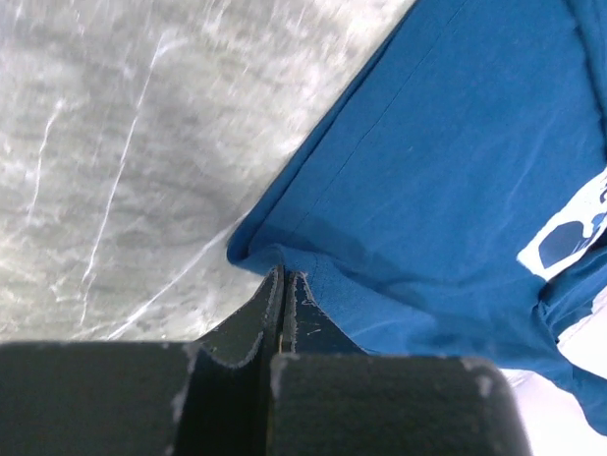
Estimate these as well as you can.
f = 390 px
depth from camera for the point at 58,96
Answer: 11.3 centimeters.
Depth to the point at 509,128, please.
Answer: 21.8 centimeters.
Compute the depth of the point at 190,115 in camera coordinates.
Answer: 13.5 centimeters.
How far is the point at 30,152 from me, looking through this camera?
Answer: 11.8 centimeters.
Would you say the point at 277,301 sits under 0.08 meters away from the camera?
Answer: Nope.
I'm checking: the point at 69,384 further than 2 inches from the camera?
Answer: Nope.
